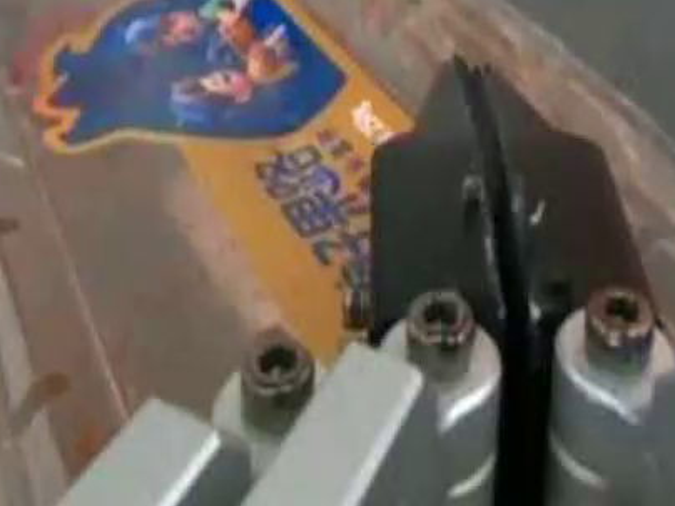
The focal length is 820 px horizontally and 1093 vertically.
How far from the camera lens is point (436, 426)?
91mm

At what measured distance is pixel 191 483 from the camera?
8.3 centimetres

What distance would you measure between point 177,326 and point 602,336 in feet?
0.325

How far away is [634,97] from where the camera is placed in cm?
19.2

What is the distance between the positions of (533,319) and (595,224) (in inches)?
0.67

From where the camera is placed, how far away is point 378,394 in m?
0.085

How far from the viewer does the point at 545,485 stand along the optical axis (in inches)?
4.07

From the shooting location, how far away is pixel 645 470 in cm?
9.2

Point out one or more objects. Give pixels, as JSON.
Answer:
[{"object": "clamshell tray", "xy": [167, 101]}]

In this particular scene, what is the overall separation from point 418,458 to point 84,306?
0.365 feet

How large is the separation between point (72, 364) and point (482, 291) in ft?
0.326

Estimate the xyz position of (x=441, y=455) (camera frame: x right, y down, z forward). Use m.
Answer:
(0.012, 0.017, 0.093)

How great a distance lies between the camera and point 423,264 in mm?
109

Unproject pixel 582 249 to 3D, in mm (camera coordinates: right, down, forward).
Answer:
(33, 0, 108)

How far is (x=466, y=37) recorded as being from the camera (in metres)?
0.220
